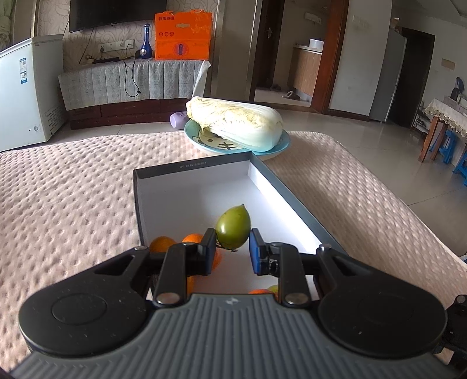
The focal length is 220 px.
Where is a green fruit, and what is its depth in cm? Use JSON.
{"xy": [234, 224], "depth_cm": 14.5}
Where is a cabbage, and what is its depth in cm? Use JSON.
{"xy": [253, 126], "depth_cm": 36.2}
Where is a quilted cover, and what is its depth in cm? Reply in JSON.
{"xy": [67, 215], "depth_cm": 23.3}
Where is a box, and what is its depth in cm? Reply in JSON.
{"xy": [182, 33], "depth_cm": 125.1}
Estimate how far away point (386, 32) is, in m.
1.792
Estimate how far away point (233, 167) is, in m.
0.323
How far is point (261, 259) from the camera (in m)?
0.106
